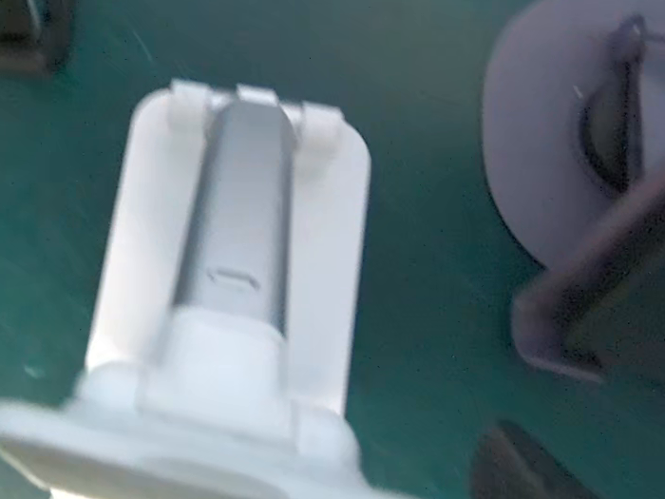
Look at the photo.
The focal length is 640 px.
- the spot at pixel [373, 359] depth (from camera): 0.19m
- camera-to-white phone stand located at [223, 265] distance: 0.12m
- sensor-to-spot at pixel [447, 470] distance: 0.19m
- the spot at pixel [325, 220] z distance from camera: 0.17m
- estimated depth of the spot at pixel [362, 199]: 0.17m
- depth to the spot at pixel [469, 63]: 0.20m
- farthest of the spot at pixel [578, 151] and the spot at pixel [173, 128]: the spot at pixel [578, 151]
